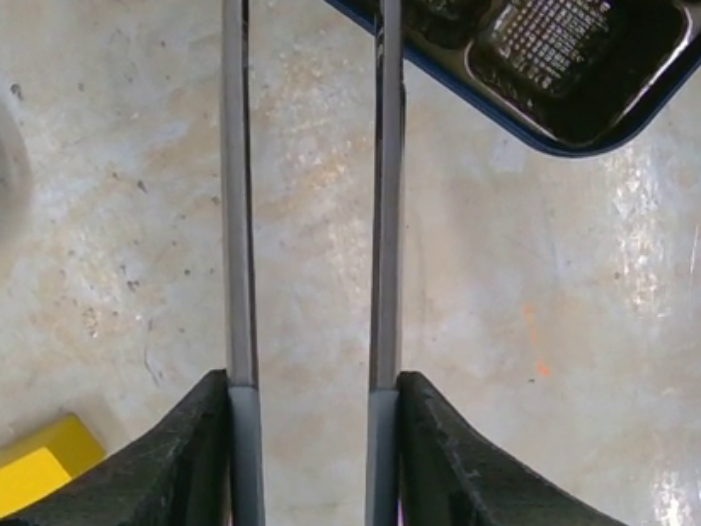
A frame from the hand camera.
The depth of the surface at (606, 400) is 28cm.
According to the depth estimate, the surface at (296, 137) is 26cm from the camera.
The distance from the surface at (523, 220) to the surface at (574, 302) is 4cm.
